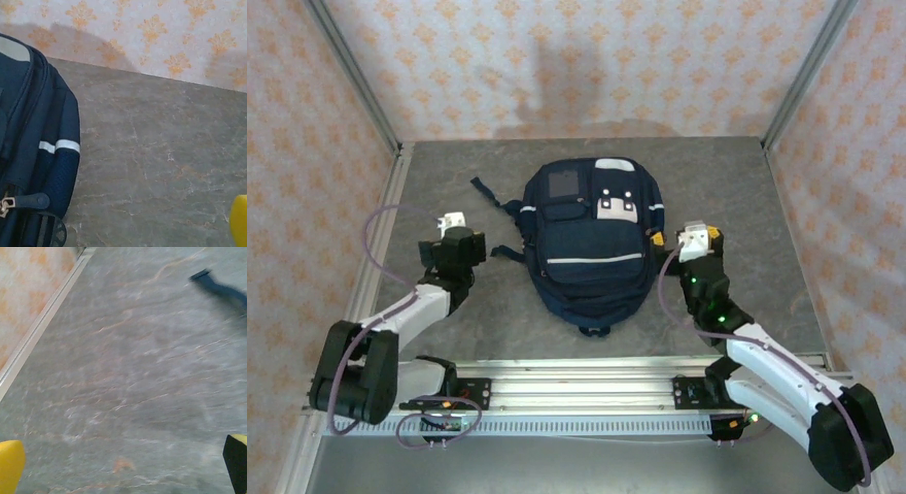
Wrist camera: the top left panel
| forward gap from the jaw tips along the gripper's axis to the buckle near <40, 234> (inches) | 3 |
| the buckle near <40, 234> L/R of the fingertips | left |
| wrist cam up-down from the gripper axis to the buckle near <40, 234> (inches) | down by 4 |
